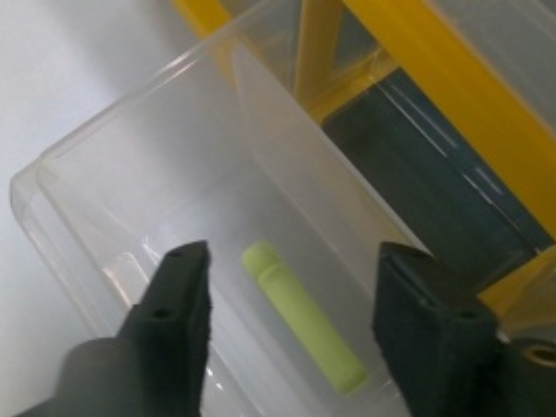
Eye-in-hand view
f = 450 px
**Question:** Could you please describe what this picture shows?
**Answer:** A dark two-fingered gripper is positioned over a clear plastic drawer holding a light green stick-shaped object, with a yellow-framed unit beside it.

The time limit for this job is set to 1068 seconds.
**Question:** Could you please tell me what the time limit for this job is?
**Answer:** 1068 seconds

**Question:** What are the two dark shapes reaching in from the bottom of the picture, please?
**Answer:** The gripper's fingers

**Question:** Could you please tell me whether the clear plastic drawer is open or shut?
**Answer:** The clear plastic drawer is open.

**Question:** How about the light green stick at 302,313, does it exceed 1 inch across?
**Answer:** no

